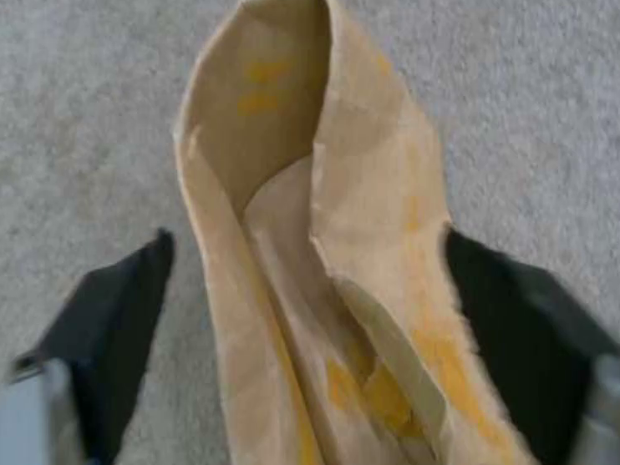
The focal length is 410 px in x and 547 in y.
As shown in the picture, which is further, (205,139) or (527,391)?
(205,139)

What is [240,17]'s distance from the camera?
133 mm

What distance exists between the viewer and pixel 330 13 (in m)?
0.137

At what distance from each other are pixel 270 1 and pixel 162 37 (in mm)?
113

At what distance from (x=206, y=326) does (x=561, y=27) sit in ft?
0.672

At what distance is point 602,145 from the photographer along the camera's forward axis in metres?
0.199

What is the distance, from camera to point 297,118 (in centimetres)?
17.1

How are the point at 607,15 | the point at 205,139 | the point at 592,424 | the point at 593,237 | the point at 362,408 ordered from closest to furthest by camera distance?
the point at 592,424, the point at 205,139, the point at 362,408, the point at 593,237, the point at 607,15

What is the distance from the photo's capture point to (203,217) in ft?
0.415

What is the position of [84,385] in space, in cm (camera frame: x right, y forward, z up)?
(-4.0, 6.7, -2.0)

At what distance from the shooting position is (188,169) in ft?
0.423

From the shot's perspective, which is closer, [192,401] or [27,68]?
[192,401]

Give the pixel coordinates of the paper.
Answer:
[311,231]

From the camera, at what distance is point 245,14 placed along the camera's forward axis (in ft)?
0.438

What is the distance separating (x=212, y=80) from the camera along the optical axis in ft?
0.450

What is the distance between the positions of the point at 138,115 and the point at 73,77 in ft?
0.146

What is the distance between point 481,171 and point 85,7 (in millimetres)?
224

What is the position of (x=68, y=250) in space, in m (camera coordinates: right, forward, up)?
(-0.124, 0.197, -0.007)
